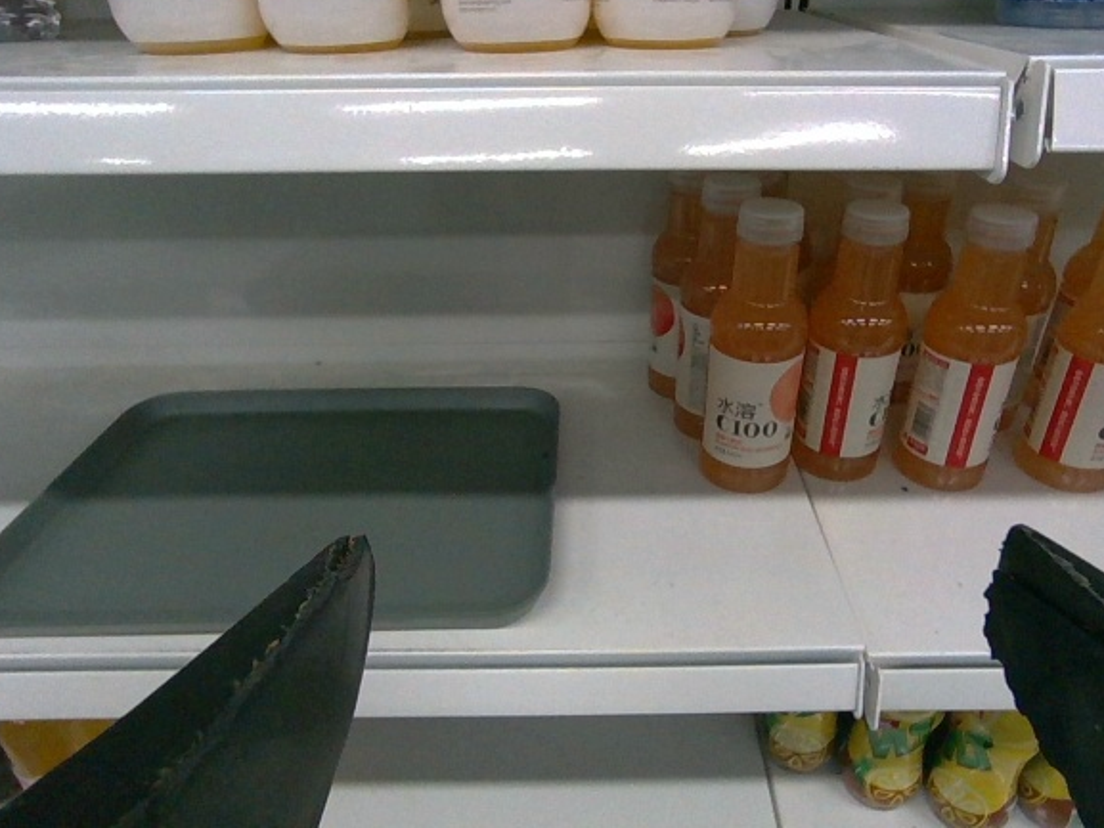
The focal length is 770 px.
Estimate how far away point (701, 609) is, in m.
0.438
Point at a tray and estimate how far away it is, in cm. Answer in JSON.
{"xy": [96, 555], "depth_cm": 47.7}
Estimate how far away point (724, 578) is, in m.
0.460
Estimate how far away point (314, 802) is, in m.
0.088
